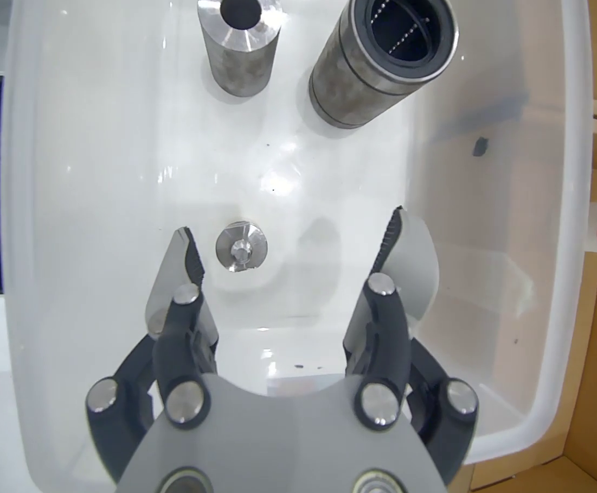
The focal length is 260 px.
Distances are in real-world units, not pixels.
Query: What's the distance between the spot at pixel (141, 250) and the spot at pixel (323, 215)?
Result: 4.7in
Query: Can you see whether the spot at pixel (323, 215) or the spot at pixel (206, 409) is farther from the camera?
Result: The spot at pixel (323, 215)
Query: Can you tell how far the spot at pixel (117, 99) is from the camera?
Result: 5.5in
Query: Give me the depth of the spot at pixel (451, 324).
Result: 6.2in
